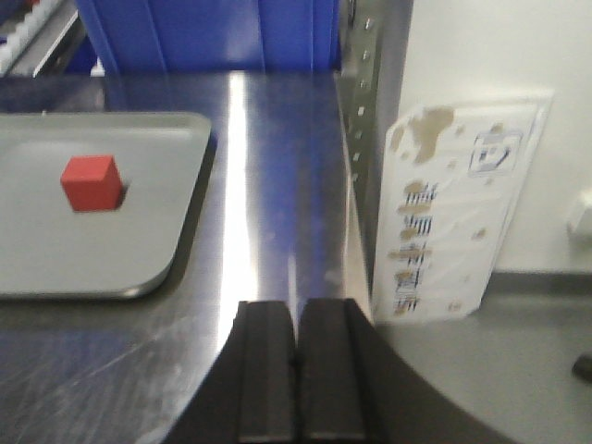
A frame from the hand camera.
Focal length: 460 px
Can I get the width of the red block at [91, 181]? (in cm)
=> Close to 4.8 centimetres.
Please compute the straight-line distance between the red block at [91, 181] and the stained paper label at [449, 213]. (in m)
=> Looks like 0.761 metres.
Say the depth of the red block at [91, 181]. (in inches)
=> Depth: 14.5 inches.
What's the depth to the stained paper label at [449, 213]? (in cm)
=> Somewhere near 95.6 centimetres.
